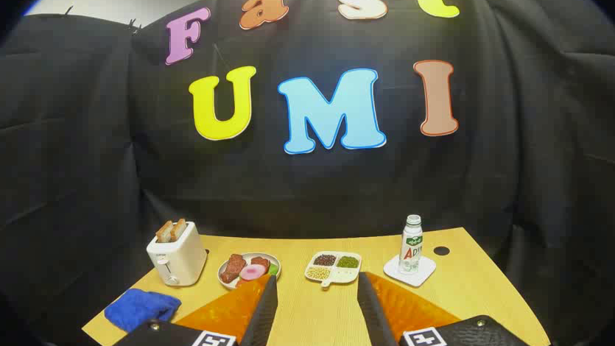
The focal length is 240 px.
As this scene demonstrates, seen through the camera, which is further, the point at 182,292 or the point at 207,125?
the point at 207,125

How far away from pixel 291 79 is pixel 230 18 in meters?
0.457

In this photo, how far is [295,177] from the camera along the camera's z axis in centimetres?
83.0

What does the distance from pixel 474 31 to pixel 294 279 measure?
1230 millimetres

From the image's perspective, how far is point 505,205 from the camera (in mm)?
692

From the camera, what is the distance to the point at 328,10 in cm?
67.9

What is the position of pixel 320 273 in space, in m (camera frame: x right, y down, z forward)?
(0.033, 0.328, 0.619)

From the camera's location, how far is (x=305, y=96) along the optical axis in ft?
2.507

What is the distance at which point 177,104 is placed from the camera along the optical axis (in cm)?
83.0

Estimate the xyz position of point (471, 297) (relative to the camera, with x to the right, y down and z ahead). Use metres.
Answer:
(0.401, 0.353, 0.396)

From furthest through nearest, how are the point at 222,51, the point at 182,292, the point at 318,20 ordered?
the point at 222,51 → the point at 318,20 → the point at 182,292

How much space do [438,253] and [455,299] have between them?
0.228 meters

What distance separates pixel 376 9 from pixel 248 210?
102.0 cm

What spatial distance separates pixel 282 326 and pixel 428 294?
36.7 centimetres

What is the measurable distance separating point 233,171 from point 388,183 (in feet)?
1.851

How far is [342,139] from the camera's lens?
2.559ft

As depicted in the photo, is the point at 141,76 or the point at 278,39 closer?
the point at 278,39

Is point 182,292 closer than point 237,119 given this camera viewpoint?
Yes

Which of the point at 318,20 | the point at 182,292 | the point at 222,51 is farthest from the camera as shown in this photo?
the point at 222,51

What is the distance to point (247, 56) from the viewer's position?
2.488ft

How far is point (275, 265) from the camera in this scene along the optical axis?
66.4 cm

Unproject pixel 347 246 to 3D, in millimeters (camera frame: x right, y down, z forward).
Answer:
(134, 287, 768)

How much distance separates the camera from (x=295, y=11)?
2.284ft
